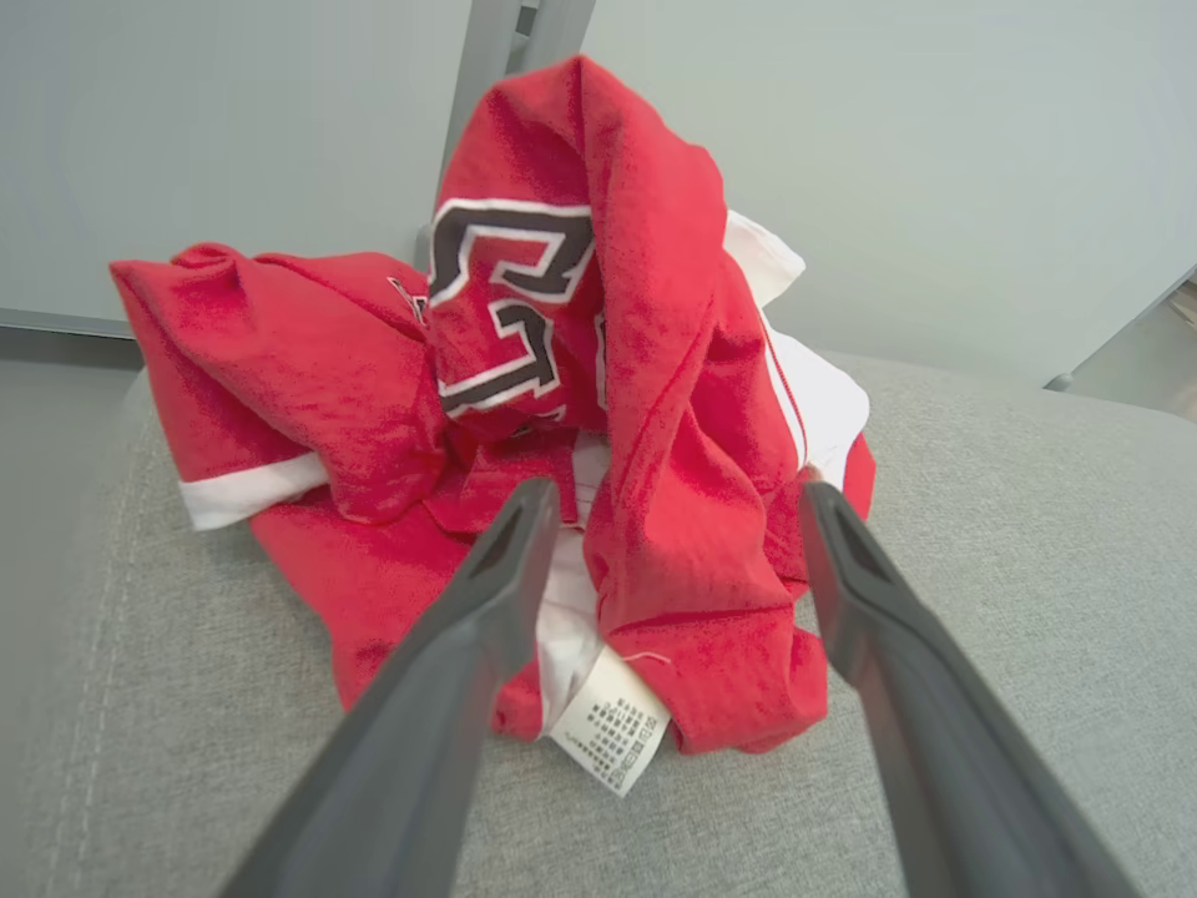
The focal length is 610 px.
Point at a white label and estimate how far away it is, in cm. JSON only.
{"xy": [609, 724], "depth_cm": 15.6}
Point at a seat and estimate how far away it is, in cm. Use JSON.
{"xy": [1041, 599], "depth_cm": 31.8}
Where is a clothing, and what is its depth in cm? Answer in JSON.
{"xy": [631, 312], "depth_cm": 12.0}
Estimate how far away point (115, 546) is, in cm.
19.9
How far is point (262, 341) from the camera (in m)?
0.146
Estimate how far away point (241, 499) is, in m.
0.166
